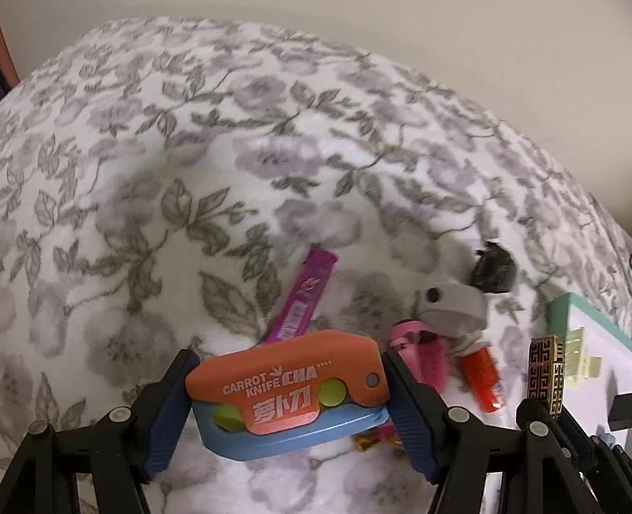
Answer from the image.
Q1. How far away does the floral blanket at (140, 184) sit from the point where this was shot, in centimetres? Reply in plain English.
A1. Its depth is about 22.4 cm.

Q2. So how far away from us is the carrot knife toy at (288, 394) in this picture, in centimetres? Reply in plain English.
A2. That's 9.3 cm.

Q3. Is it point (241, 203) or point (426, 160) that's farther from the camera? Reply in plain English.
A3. The more distant is point (426, 160).

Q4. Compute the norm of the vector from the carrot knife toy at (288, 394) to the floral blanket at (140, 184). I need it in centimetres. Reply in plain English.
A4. ~22.1 cm

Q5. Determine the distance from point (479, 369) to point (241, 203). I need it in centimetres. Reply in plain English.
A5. Approximately 21.8 cm.

